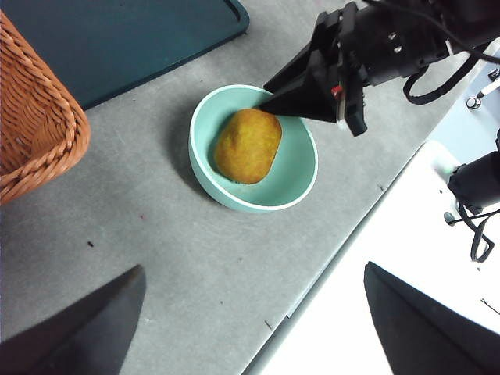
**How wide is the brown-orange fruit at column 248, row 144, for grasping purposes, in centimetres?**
Approx. 5.5 cm

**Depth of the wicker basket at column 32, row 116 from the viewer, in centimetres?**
Approx. 25.2 cm

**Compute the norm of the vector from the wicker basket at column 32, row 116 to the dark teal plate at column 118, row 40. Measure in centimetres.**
Approx. 13.4 cm

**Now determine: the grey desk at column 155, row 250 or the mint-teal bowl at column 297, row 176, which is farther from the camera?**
The mint-teal bowl

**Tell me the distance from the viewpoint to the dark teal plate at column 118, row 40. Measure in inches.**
Approx. 13.6 in

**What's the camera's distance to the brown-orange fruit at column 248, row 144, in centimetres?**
Approx. 31.4 cm

